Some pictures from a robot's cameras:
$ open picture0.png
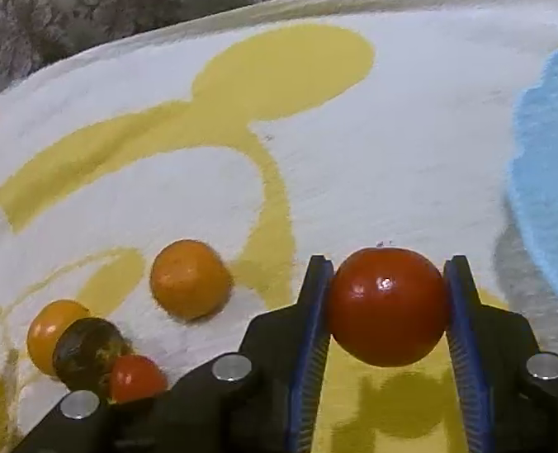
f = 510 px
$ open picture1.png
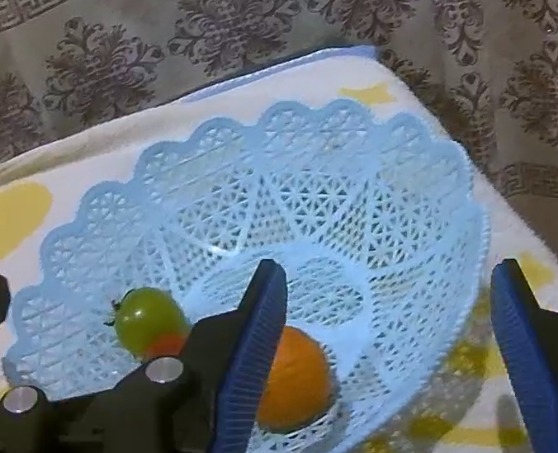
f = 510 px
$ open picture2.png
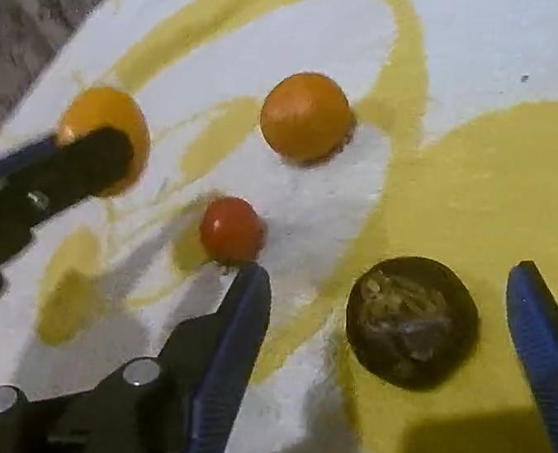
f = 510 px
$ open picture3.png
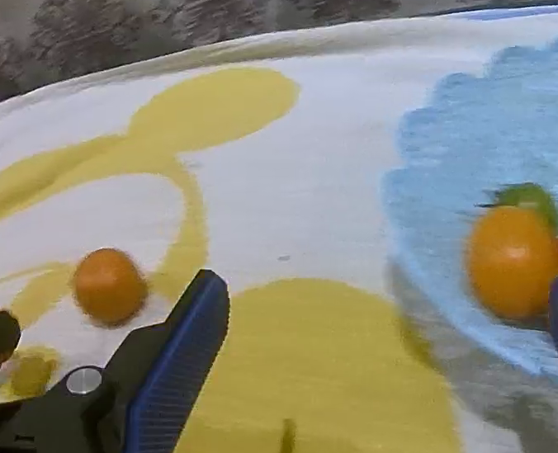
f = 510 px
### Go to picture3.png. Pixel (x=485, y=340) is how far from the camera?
13.2 centimetres

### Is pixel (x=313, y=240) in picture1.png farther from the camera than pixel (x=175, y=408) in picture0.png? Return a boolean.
True

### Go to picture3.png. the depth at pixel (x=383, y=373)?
19.6 centimetres

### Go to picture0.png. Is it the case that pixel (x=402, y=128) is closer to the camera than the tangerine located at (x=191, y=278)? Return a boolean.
False

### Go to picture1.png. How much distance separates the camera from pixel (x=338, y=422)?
17.2 centimetres

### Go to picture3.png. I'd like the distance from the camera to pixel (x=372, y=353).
20.5 centimetres

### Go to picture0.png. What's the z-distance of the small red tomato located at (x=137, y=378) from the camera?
21.9 centimetres

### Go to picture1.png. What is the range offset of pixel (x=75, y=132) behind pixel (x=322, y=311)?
33.1 centimetres

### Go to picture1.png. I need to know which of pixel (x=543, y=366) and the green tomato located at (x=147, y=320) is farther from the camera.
The green tomato located at (x=147, y=320)

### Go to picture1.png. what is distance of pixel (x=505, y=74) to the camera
50.5 centimetres

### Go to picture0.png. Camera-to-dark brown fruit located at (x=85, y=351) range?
22.4 centimetres

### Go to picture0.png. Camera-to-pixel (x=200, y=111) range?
36.9 centimetres

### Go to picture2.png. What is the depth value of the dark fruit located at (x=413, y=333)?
13.4 centimetres

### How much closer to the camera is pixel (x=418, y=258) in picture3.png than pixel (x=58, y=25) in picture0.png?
41.0 centimetres

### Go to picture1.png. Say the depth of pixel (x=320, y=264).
25.3 centimetres

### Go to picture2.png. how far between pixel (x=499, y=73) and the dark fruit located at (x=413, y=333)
12.2 centimetres

